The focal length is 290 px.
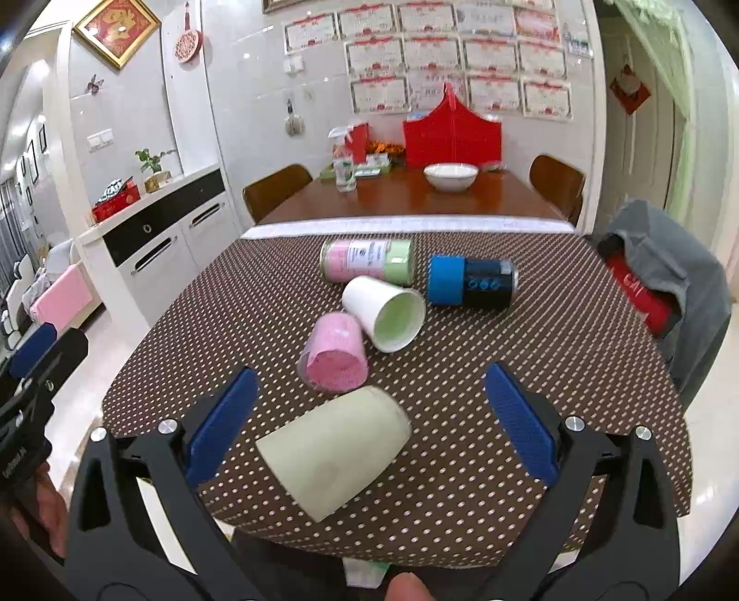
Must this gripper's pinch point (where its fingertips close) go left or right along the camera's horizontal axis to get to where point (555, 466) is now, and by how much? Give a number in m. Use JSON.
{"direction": "right", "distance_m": 0.049}

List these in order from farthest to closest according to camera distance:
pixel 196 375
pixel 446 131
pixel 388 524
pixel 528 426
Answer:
pixel 446 131, pixel 196 375, pixel 388 524, pixel 528 426

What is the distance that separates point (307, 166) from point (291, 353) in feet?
4.24

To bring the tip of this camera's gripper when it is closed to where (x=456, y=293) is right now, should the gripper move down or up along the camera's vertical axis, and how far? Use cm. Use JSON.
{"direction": "up", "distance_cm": 2.6}

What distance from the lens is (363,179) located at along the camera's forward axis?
3.353 feet

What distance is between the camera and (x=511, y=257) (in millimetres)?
462

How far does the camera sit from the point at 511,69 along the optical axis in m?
0.92

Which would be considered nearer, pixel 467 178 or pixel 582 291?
pixel 582 291

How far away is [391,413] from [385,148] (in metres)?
1.21

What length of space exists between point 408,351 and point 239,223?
167.2 centimetres

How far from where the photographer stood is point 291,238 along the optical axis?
2.077ft

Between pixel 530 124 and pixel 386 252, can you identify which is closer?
pixel 386 252

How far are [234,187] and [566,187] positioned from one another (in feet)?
5.60

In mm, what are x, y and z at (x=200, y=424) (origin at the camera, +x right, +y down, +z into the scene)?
(-54, 44, 70)

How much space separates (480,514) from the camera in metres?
0.16

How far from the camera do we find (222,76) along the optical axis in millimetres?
1116

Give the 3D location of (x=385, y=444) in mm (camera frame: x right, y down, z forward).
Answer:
(11, 117, 187)

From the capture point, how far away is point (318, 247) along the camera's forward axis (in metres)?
0.58

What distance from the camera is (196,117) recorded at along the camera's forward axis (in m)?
1.25

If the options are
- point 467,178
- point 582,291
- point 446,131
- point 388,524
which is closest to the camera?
point 388,524

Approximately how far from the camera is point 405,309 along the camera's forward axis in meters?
0.34

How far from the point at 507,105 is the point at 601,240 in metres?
0.88

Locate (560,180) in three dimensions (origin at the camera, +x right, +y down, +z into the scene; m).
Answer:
(0.691, -0.384, 0.826)

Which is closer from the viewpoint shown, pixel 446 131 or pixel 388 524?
pixel 388 524

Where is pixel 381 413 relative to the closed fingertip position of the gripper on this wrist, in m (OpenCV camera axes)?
(0.006, 0.058, 0.067)

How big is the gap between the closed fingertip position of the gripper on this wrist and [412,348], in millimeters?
208

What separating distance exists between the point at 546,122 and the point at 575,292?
1.18 meters
